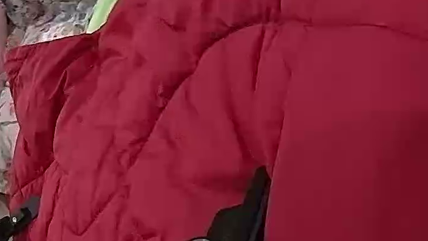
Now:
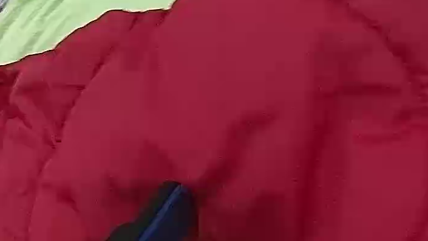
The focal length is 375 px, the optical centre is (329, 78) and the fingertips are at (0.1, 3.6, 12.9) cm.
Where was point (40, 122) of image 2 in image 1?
[126, 44]
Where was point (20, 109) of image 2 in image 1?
[109, 47]
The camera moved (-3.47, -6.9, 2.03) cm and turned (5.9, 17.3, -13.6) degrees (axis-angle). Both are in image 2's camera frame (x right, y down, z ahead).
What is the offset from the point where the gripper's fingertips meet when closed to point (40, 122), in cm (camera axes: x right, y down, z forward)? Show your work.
Same point in image 1: (126, 44)
Lens distortion: too large to triangulate
Depth ≈ 17.1 cm
Right of the camera ≈ -17.0 cm
Down from the camera ≈ 2.6 cm
Offset = (right, down, depth) - fingertips = (-17.0, 2.6, 17.1) - (0.1, 3.6, 12.9) = (-17.1, -1.0, 4.2) cm
Would closing now pinch that exact spot? no
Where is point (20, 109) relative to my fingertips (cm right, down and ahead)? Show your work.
Same point in image 1: (109, 47)
Lens distortion: too large to triangulate
Depth ≈ 17.8 cm
Right of the camera ≈ -19.8 cm
Down from the camera ≈ 2.0 cm
Offset = (right, down, depth) - fingertips = (-19.8, 2.0, 17.8) - (0.1, 3.6, 12.9) = (-19.9, -1.6, 4.9) cm
Would closing now pinch that exact spot? no
